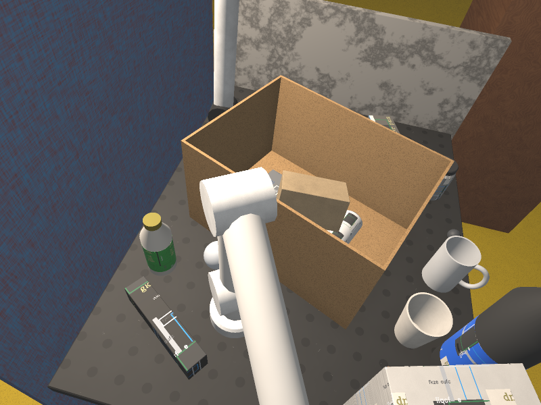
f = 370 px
Prompt: Is the camera closer to the surface at (408, 91) than to the box at (315, 198)?
Response: No.

Prompt: Is the camera closer to the surface at (459, 363) than to the mug at (452, 271)?
Response: Yes.

Prompt: Is the camera closer to the cup at (425, 318) than to the surface at (523, 166)?
Response: Yes.

Prompt: Is the camera closer to the surface at (34, 329) than to the surface at (308, 183)?
Response: Yes.

Prompt: What depth would a depth sensor at the camera report for the bottle at (157, 245)?
Response: Approximately 64.5 cm.

